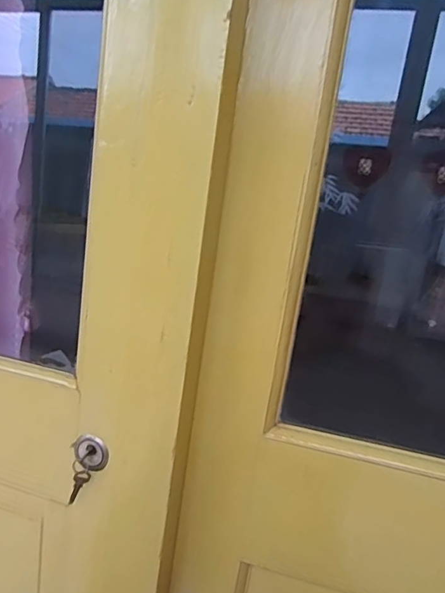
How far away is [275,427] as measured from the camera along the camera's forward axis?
516 millimetres

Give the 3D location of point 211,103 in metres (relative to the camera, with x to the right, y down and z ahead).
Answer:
(-0.010, -0.163, 0.423)

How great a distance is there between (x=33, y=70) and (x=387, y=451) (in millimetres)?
784

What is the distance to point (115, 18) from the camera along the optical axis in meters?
0.49

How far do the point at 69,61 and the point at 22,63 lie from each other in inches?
3.03

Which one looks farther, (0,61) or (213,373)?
(0,61)

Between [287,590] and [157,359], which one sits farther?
[287,590]

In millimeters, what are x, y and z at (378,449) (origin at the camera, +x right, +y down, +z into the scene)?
(163, 161, 514)

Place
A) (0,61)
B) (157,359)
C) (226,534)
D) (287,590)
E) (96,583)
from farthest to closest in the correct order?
(287,590)
(0,61)
(96,583)
(226,534)
(157,359)

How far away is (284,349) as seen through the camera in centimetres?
50.0

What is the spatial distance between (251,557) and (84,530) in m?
0.22

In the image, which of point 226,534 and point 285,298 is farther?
point 226,534

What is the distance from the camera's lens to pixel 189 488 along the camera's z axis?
543mm

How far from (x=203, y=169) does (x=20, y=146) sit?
0.55 meters

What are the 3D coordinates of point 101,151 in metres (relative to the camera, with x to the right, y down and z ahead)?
(-0.128, -0.152, 0.517)

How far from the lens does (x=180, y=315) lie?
0.45 m

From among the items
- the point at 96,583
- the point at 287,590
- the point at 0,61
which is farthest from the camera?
the point at 287,590

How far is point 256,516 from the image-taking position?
0.53 meters

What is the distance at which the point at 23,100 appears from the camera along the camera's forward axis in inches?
32.31

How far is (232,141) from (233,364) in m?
0.22

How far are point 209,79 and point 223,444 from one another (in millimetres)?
360

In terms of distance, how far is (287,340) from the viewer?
0.50 meters

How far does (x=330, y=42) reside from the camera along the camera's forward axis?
454 mm
